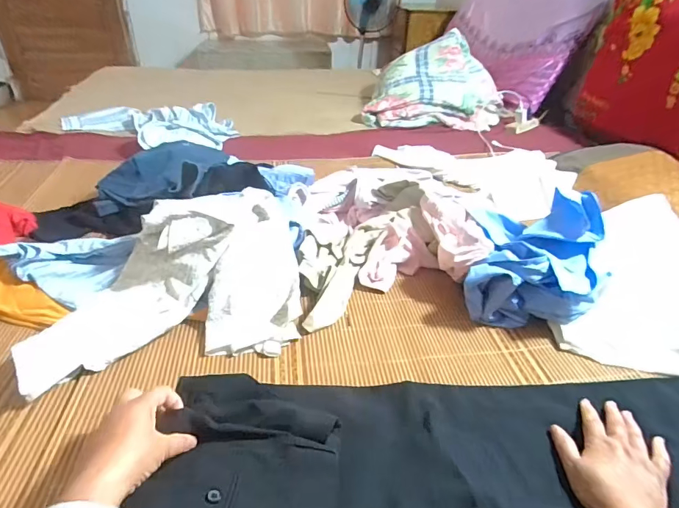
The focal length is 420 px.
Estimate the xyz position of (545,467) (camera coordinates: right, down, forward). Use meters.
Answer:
(0.244, 0.253, 0.497)

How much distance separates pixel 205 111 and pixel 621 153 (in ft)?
4.04

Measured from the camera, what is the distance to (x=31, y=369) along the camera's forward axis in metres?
0.53

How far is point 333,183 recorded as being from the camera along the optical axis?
102.1 cm

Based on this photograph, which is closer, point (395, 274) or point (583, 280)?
point (583, 280)

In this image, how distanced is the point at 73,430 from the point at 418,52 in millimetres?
1733

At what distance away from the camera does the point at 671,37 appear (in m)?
1.13

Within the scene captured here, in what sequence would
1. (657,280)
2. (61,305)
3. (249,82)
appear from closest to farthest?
(61,305)
(657,280)
(249,82)

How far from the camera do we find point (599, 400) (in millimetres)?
581

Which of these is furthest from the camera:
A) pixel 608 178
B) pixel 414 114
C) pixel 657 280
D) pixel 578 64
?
pixel 578 64

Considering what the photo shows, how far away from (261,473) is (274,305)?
0.899ft

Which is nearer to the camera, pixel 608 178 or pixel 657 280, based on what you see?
pixel 657 280

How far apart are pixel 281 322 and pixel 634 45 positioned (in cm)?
134.2

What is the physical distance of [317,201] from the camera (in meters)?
1.00

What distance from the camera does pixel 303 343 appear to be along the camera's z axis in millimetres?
654

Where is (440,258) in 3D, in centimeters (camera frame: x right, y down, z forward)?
(18.3, 0.7, 76.0)

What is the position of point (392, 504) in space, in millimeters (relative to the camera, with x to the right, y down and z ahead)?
(54, 258, 432)

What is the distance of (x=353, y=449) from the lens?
1.579 ft

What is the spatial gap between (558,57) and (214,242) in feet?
5.08

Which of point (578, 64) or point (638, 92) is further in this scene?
point (578, 64)

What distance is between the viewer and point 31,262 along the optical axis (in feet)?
2.21

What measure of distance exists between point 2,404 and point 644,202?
1.14 metres

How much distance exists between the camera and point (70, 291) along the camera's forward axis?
2.218 feet
